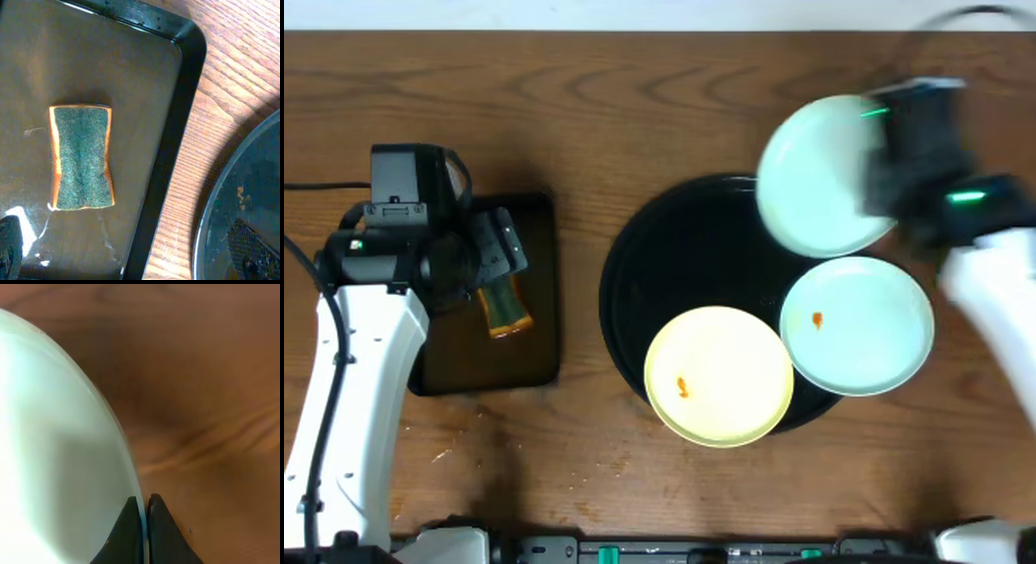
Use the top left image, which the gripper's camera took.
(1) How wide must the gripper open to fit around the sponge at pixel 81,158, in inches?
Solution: around 2.0 inches
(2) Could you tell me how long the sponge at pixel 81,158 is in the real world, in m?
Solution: around 0.093 metres
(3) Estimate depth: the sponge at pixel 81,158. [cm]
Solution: around 22.3 centimetres
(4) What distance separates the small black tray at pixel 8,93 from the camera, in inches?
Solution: around 8.8 inches
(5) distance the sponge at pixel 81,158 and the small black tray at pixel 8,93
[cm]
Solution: around 8.7 centimetres
